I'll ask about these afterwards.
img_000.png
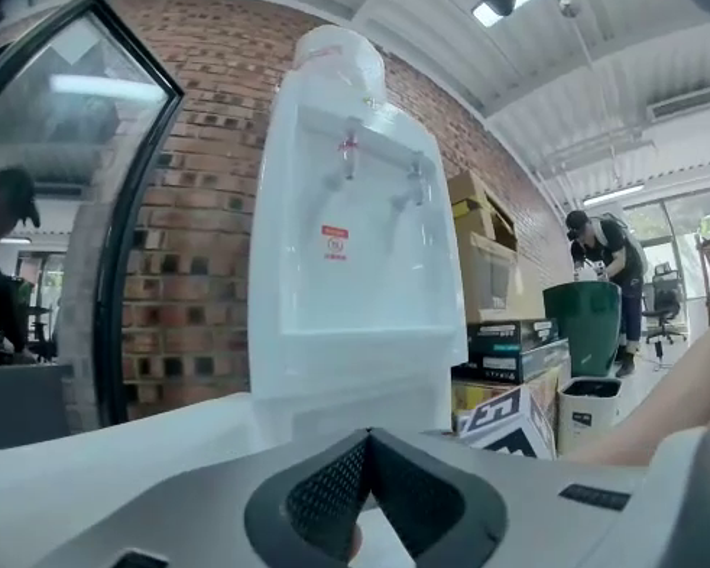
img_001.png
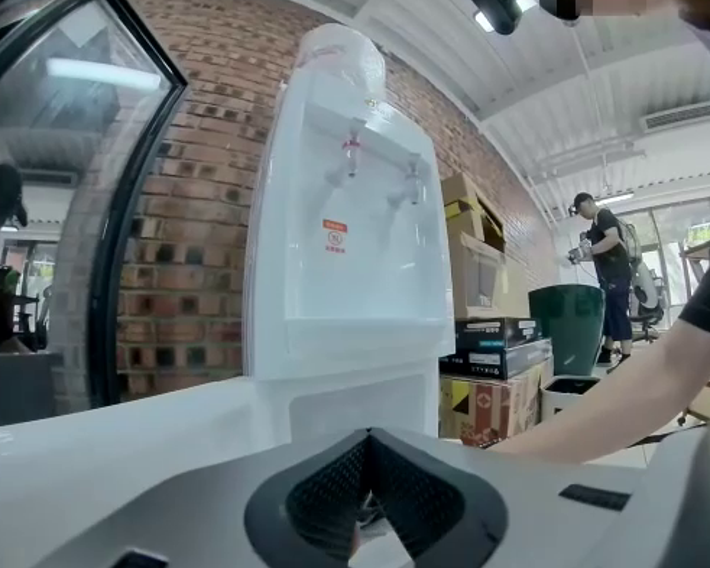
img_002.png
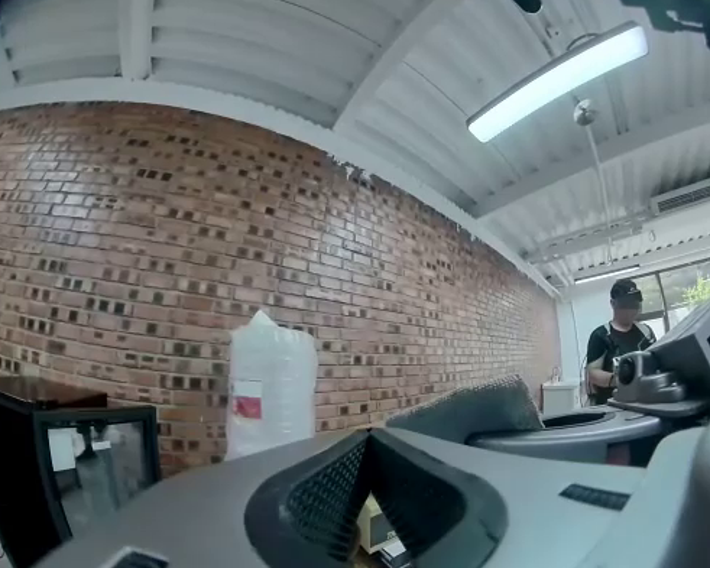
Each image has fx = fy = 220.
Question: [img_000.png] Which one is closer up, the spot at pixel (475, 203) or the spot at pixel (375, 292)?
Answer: The spot at pixel (375, 292) is closer to the camera.

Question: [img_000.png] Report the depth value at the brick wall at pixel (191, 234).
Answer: Approximately 48.7 cm.

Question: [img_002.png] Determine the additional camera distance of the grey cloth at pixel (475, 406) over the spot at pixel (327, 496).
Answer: 4.2 cm farther.

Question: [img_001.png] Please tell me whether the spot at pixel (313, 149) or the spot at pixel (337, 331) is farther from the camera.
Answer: The more distant is the spot at pixel (313, 149).

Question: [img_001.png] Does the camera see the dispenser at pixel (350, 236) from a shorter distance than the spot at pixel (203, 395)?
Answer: No.

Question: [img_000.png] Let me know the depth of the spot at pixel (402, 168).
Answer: Approximately 35.1 cm.

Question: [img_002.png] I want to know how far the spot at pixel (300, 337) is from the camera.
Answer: I'd estimate 60.9 cm.

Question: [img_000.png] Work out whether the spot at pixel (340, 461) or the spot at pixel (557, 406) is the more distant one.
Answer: The spot at pixel (557, 406) is further.

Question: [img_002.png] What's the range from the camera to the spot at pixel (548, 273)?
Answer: It's 313.5 cm away.

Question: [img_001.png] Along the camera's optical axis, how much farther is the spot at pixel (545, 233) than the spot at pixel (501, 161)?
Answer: It's 96.6 cm deeper.

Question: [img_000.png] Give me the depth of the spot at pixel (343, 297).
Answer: Depth: 25.5 cm.

